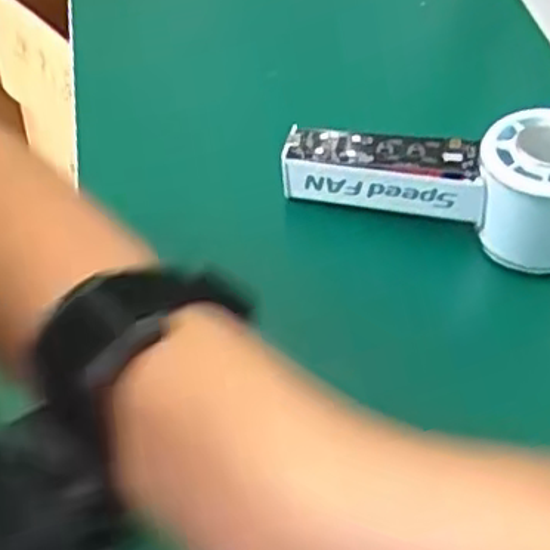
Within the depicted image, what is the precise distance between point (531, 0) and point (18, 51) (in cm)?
73.6

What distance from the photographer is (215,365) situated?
0.211m

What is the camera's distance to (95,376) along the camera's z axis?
0.705 ft

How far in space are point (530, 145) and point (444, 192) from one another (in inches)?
1.76

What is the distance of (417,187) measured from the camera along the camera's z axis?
0.419m

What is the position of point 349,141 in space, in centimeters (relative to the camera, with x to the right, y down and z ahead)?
(3.7, -6.6, 42.7)

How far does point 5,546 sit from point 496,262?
302 mm

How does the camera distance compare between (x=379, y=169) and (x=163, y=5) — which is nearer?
(x=379, y=169)

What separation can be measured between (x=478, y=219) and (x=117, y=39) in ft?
1.424

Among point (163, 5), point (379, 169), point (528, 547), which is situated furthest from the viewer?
point (163, 5)

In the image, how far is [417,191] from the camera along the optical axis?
1.378 ft

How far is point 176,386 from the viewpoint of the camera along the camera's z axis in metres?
0.209

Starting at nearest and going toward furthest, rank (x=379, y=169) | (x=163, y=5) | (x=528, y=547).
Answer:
(x=528, y=547) → (x=379, y=169) → (x=163, y=5)

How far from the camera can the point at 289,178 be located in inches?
17.16

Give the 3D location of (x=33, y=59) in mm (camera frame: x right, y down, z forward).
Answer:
(-325, -289, 1152)

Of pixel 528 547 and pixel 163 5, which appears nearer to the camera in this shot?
pixel 528 547

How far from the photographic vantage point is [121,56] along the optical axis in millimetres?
763

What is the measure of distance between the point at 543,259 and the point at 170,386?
25.7cm

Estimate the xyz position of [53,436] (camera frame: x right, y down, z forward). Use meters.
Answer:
(-0.059, 0.043, 0.233)

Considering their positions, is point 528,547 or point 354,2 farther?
point 354,2

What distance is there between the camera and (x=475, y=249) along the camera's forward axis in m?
0.440

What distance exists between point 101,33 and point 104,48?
0.017 m

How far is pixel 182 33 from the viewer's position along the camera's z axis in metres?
0.731
